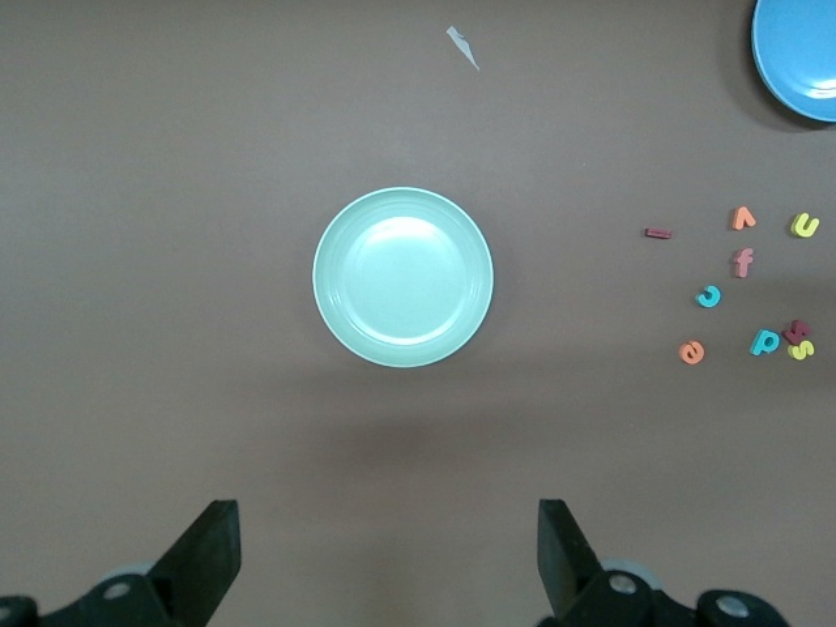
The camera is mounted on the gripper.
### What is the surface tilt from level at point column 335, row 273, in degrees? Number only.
27

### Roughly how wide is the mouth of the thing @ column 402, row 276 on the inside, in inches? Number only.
7.3

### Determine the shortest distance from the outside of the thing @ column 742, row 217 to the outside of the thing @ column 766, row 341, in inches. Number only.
4.8

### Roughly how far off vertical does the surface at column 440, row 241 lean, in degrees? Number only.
86

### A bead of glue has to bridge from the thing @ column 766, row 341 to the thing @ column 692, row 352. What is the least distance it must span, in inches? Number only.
2.1

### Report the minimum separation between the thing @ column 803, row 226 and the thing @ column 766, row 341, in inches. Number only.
4.3

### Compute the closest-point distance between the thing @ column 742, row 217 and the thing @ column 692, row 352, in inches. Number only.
5.3

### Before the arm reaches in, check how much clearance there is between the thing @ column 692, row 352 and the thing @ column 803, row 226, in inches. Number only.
6.3

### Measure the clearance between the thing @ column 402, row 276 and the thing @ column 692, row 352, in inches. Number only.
9.3

